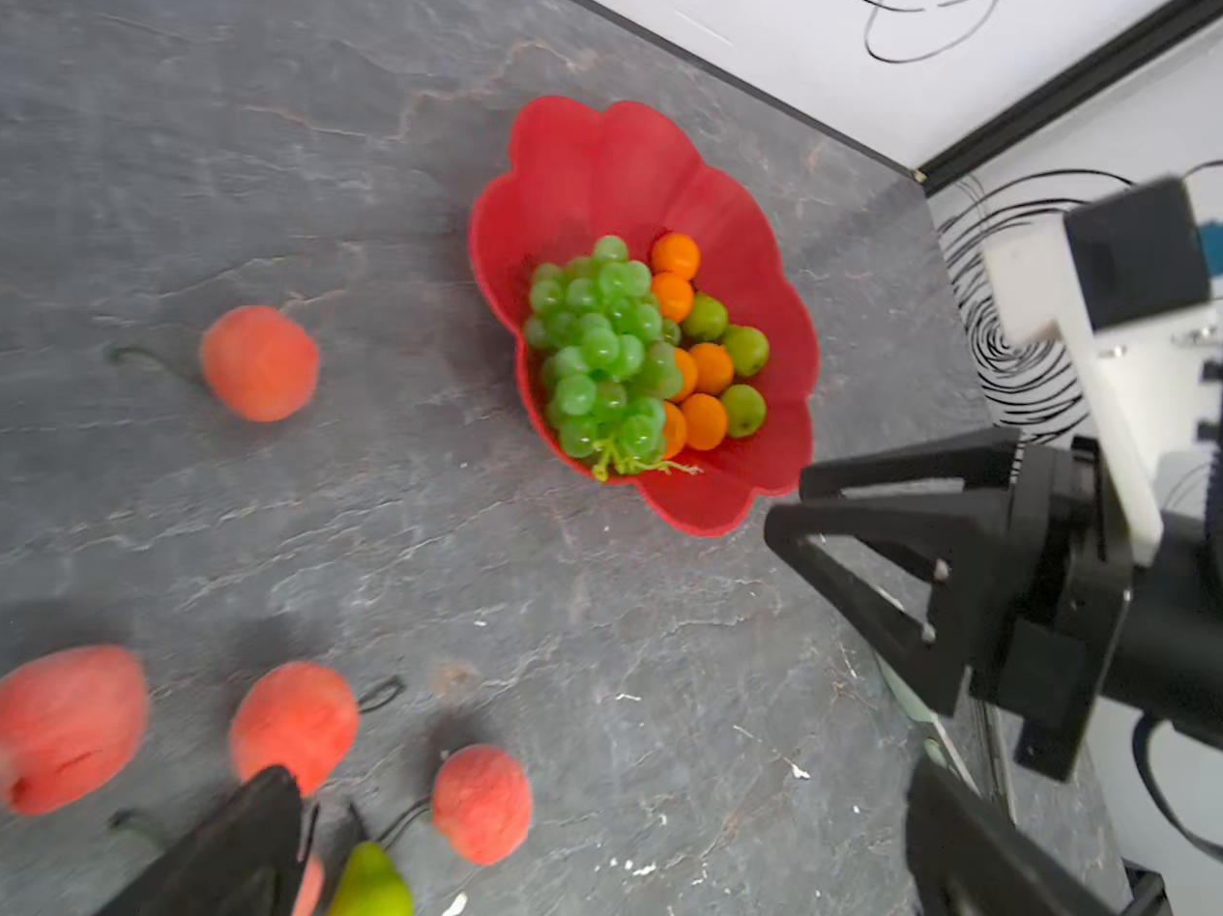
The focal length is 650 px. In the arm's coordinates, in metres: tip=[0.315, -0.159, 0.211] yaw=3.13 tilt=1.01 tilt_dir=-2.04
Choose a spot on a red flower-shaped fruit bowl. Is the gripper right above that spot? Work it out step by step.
Red flower-shaped fruit bowl: at (590, 156)
Where the gripper would land: (316, 753)
Error right in the image ~ 0.111 m
Error up in the image ~ 0.304 m
Image right, in the arm's axes = (cos(yaw), sin(yaw)) = (cos(3.13), sin(3.13)) = (-1.000, 0.012)
Image up, in the arm's axes = (-sin(yaw), cos(yaw)) = (-0.012, -1.000)
Move = error right * image right + error up * image up = 0.111 * (-1.000, 0.012) + 0.304 * (-0.012, -1.000) = (-0.115, -0.303) m
Target = tip + move = (0.315, -0.159) + (-0.115, -0.303) = (0.200, -0.462) m
Length of the move = sqrt((-0.115)**2 + (-0.303)**2) = 0.324 m
Lined up (within 0.02 m)? 0.324 >= 0.02, so no
